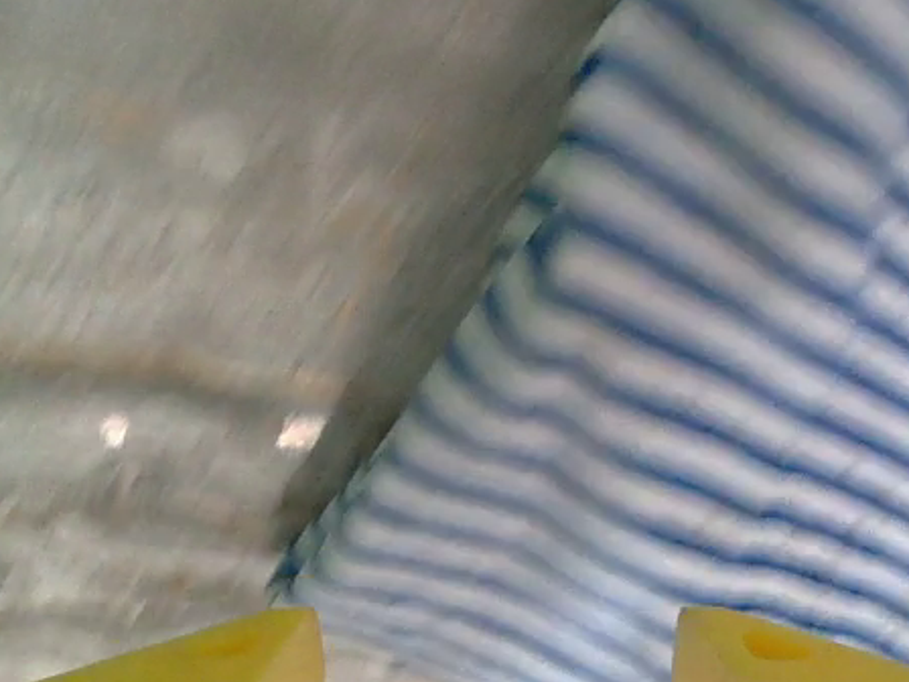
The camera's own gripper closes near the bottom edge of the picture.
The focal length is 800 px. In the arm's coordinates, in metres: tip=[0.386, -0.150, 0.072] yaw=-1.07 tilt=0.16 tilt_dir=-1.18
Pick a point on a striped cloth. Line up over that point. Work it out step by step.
Striped cloth: pixel (786, 366)
Spot straight below the gripper: (449, 423)
Gap right in the picture ≈ 0.065 m
Gap up in the picture ≈ 0.003 m
Picture right, in the arm's axes = (cos(yaw), sin(yaw)) = (cos(-1.07), sin(-1.07)) = (0.480, -0.877)
Picture up, in the arm's axes = (-sin(yaw), cos(yaw)) = (0.877, 0.480)
Move = gap right × picture right + gap up × picture up = 0.065 × (0.480, -0.877) + 0.003 × (0.877, 0.480) = (0.034, -0.056) m
Target = tip + move = (0.386, -0.150) + (0.034, -0.056) = (0.420, -0.206) m
Length of the move = √(0.034² + (-0.056)²) = 0.066 m
Lined up before the move (within 0.02 m)? 0.066 ≥ 0.02, so no
